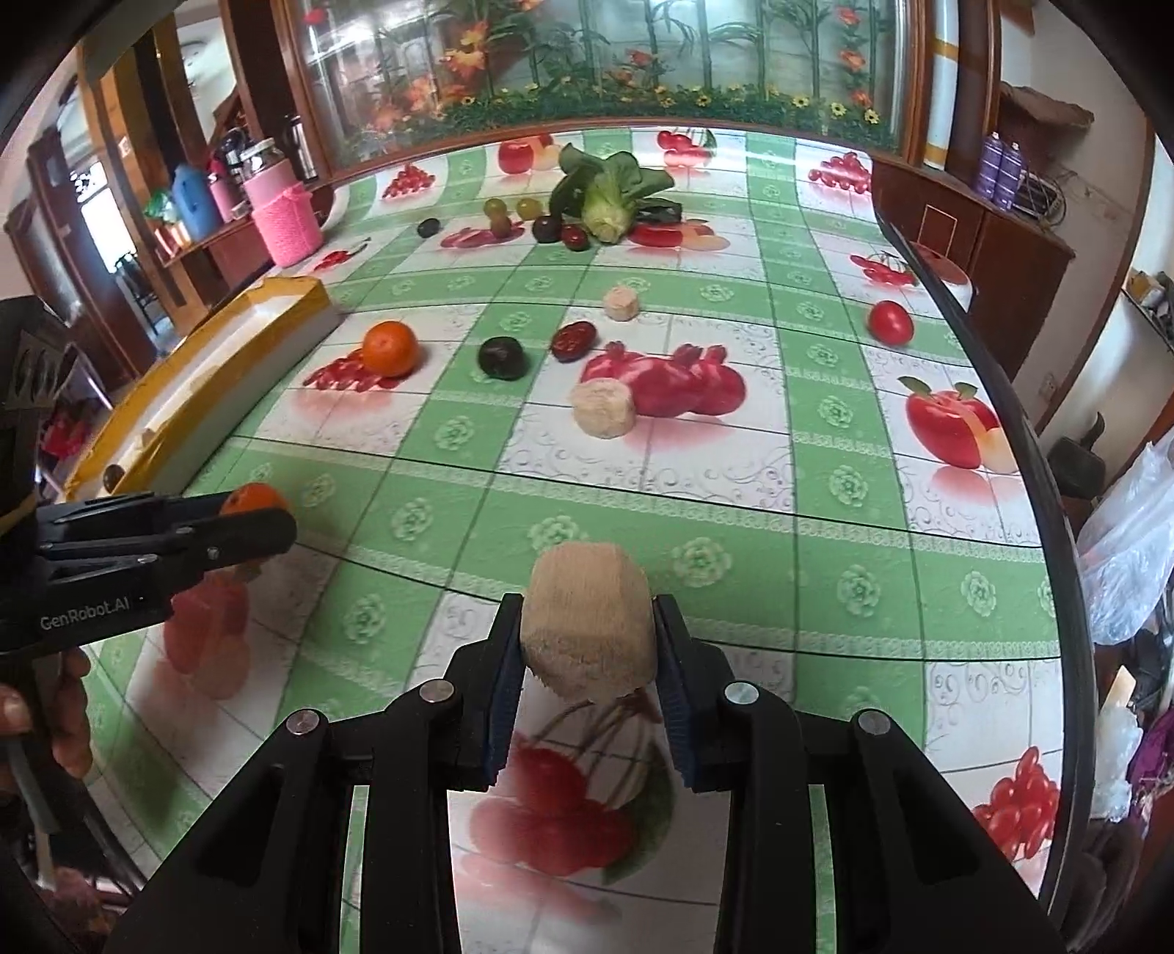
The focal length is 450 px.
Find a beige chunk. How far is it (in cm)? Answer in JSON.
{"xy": [589, 632], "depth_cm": 9.9}
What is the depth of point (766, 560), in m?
0.165
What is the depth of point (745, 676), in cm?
13.9
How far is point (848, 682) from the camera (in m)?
0.131
